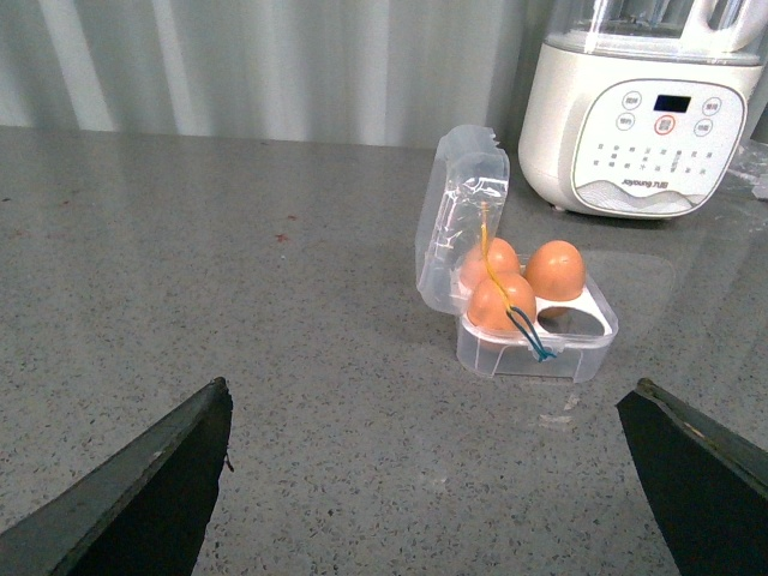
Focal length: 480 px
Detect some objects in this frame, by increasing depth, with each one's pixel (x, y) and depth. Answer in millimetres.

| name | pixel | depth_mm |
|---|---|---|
| clear plastic egg carton | [467, 189] | 242 |
| brown egg | [486, 310] | 293 |
| brown egg | [502, 257] | 326 |
| brown egg | [556, 271] | 329 |
| white blender | [637, 108] | 453 |
| clear plastic bag | [749, 163] | 659 |

